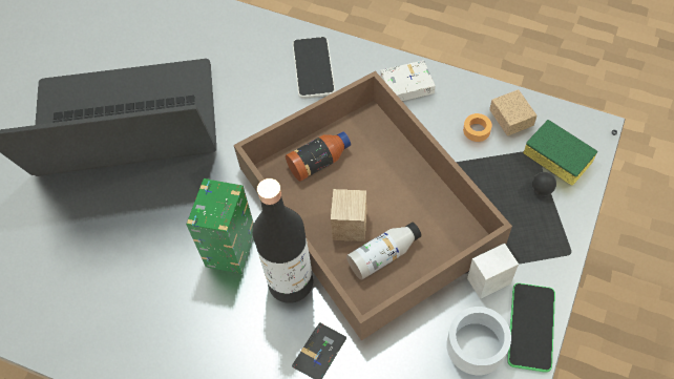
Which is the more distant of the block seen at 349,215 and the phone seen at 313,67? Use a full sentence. In terms of distance to the camera, between the block seen at 349,215 and the phone seen at 313,67 the larger belongs to the phone.
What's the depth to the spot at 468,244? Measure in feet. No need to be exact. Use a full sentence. The spot at 468,244 has a depth from the camera of 4 ft.
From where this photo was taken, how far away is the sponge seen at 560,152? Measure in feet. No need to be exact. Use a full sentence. The camera is separated from the sponge seen at 560,152 by 4 ft.
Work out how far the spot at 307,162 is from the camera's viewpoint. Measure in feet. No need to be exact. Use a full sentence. The spot at 307,162 has a depth from the camera of 4 ft.
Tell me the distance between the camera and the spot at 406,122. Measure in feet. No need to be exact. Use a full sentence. The camera sees the spot at 406,122 at a depth of 4 ft.
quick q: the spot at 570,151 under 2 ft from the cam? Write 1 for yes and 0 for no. 0
